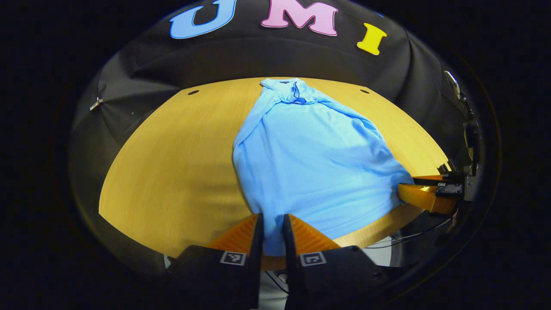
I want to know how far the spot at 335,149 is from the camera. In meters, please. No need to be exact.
0.21 m
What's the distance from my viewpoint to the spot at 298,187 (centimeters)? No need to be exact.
16 cm
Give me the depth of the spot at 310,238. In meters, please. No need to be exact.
0.09 m
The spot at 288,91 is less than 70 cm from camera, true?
Yes
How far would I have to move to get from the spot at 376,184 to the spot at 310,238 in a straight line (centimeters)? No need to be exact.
14 cm
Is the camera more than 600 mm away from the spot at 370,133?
No
